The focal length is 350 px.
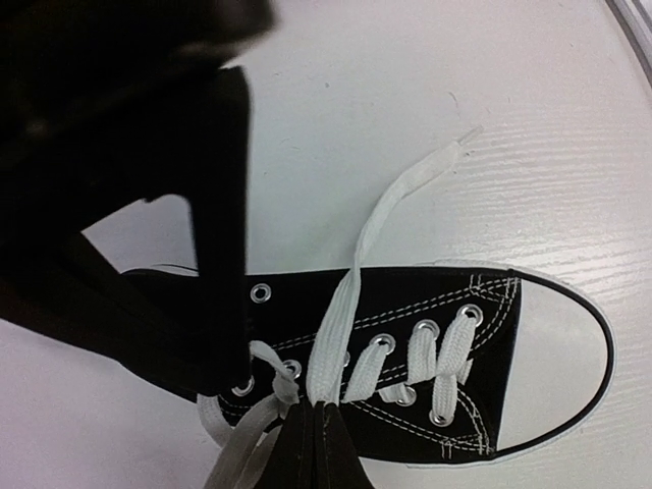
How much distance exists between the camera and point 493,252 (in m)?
0.152

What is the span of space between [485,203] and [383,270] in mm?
67

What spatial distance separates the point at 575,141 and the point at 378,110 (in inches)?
4.49

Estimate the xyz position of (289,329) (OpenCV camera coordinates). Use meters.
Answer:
(-0.011, 0.035, 0.130)

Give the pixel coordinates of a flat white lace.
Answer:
[379,229]

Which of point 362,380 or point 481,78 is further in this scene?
point 481,78

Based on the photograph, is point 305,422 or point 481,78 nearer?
point 305,422

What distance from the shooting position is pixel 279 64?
20.5 centimetres

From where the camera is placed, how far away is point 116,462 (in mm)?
179

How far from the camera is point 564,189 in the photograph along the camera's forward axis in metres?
0.147

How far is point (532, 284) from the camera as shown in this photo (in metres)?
0.113

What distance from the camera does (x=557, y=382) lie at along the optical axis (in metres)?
0.100

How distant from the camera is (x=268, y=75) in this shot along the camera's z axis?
0.206 metres

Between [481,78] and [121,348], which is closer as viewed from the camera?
[121,348]

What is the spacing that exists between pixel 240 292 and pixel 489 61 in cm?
19.4

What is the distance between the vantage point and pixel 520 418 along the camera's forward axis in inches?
4.04

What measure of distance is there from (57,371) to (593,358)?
0.335 m

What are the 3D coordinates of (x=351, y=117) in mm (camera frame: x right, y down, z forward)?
(19, -67, 184)
